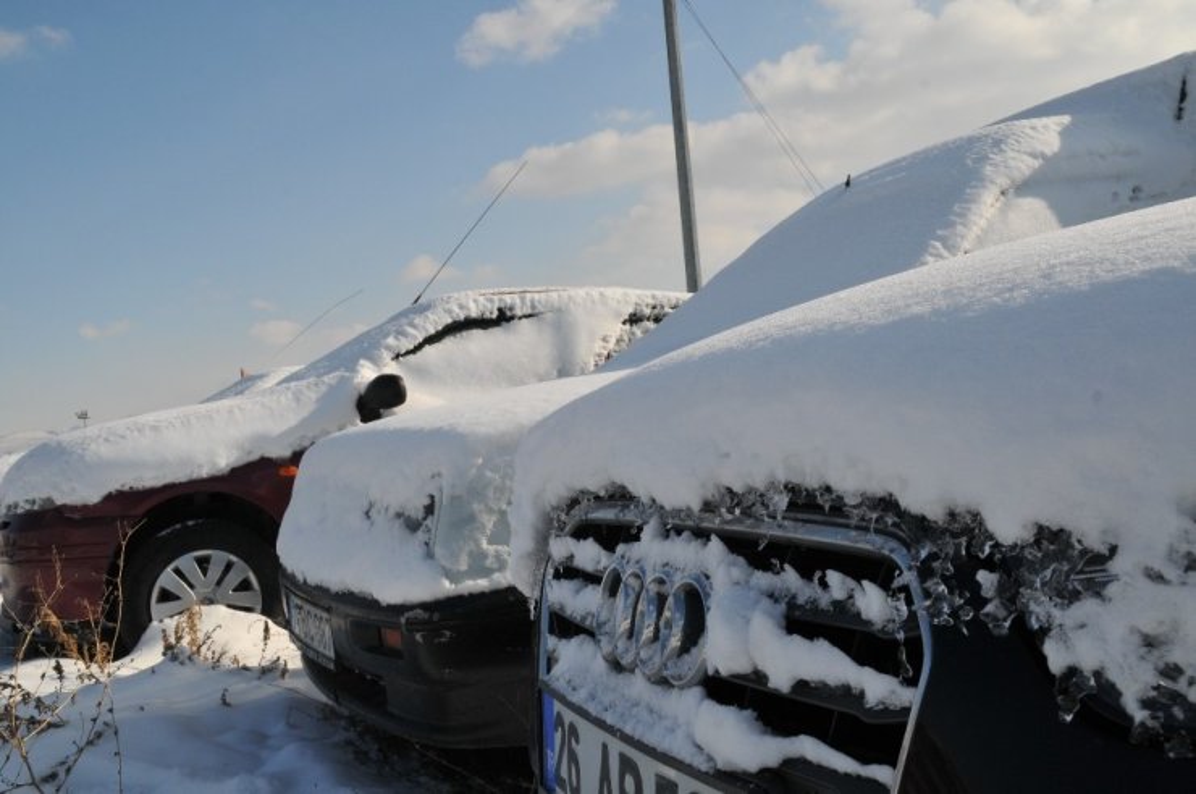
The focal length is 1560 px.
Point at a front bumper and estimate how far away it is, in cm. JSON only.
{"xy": [429, 665], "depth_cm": 375.4}
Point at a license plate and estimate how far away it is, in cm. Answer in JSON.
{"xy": [312, 629], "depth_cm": 426.4}
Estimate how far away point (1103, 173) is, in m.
4.482
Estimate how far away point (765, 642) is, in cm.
256.7
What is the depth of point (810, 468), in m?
2.514
